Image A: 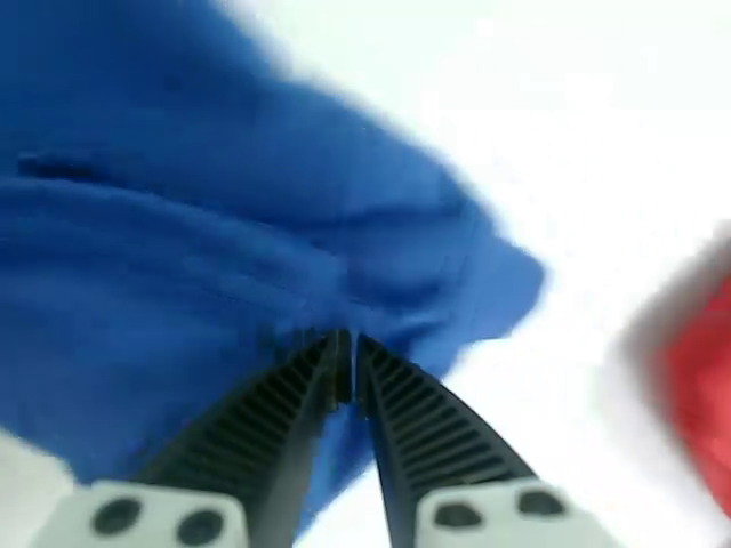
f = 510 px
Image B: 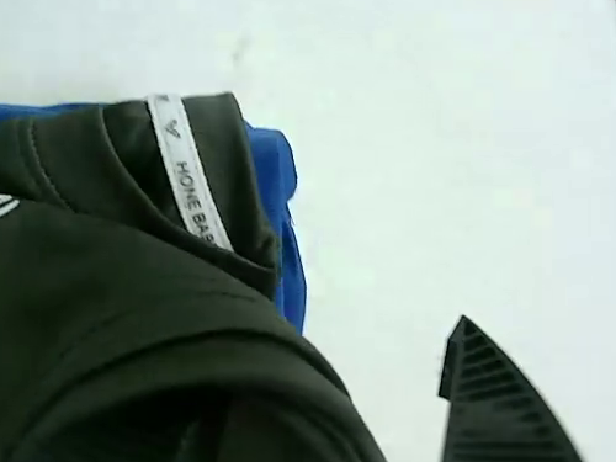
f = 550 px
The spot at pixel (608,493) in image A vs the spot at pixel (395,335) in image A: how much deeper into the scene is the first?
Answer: 25 millimetres
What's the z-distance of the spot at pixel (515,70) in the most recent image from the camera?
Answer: 306 millimetres
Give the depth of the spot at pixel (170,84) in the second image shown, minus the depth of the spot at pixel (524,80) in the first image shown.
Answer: 87 millimetres
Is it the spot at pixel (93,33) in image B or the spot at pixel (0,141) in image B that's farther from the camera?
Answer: the spot at pixel (93,33) in image B
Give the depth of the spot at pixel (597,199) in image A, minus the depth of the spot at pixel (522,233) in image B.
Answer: -131 millimetres
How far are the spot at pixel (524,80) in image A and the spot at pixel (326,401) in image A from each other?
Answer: 102 millimetres
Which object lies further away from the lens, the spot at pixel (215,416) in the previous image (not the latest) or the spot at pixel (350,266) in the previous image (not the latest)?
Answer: the spot at pixel (350,266) in the previous image (not the latest)
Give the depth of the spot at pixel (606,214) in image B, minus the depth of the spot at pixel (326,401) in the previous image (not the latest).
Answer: 189 millimetres
